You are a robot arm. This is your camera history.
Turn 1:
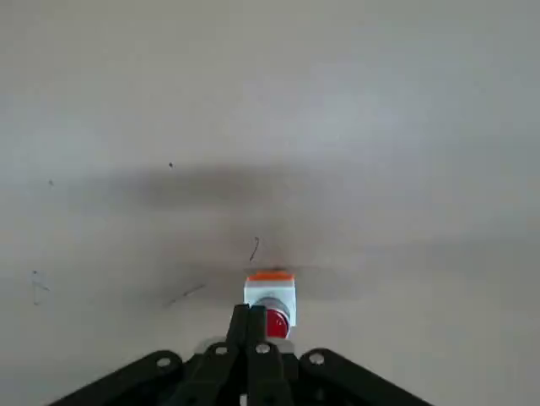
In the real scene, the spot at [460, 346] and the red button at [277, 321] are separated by 189 mm, point to point.
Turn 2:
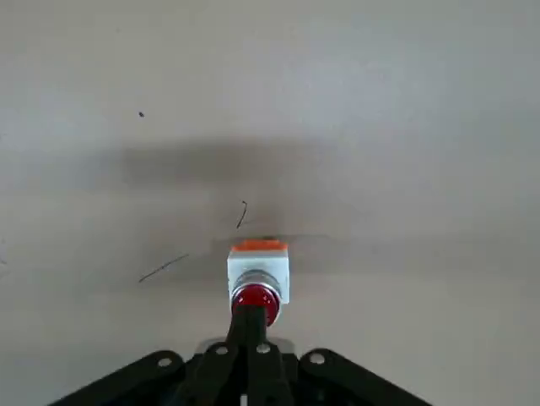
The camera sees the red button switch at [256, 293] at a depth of 172 mm.
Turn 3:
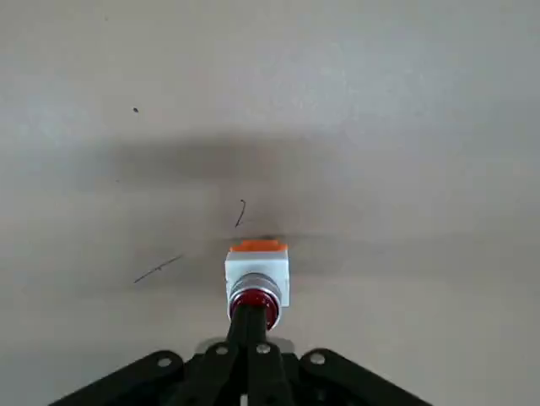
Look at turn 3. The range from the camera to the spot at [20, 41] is 209 mm.
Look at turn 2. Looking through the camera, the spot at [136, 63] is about 218 mm away.
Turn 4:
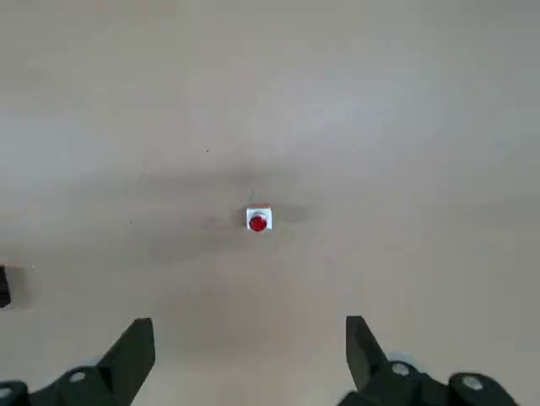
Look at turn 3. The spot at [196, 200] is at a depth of 229 mm.
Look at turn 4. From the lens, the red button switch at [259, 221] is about 496 mm away.
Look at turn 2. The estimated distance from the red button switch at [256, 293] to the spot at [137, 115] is 147 mm.
